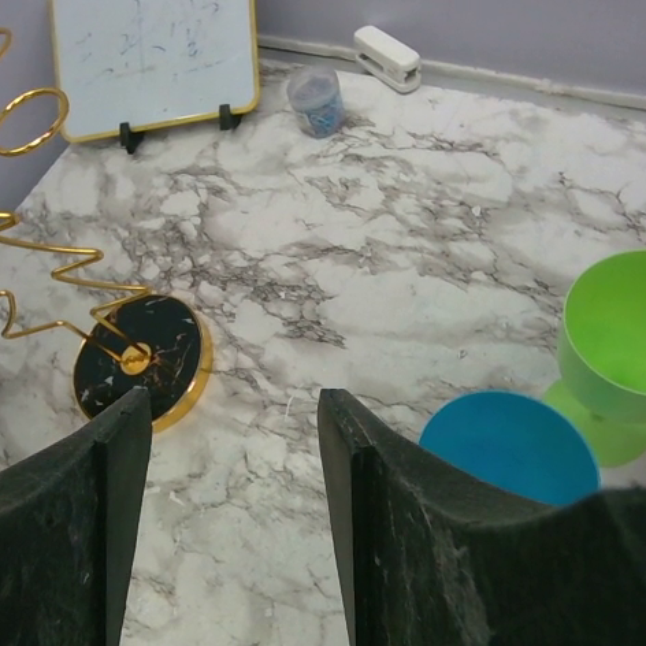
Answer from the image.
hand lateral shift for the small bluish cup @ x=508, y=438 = 13.9 cm right
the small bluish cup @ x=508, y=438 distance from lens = 28.4 cm
